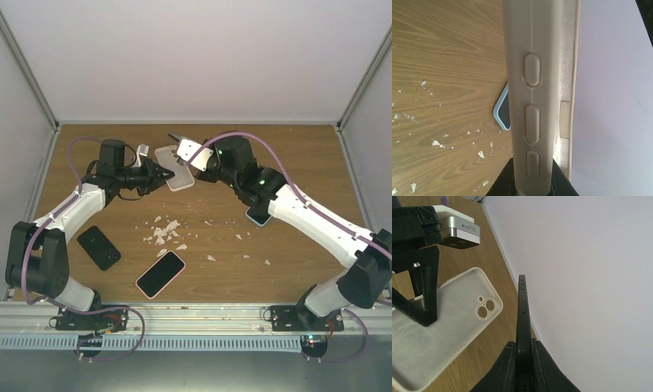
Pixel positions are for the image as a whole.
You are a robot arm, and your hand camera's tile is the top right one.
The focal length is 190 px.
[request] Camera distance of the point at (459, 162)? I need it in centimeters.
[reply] Approximately 31.6 centimeters.
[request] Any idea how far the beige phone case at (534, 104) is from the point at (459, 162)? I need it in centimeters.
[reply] Approximately 30.6 centimeters.
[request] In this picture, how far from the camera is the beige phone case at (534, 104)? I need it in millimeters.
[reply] Approximately 49 millimeters.
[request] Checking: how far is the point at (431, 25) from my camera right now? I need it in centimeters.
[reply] Approximately 24.7 centimeters.
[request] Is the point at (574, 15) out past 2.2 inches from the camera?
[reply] Yep.
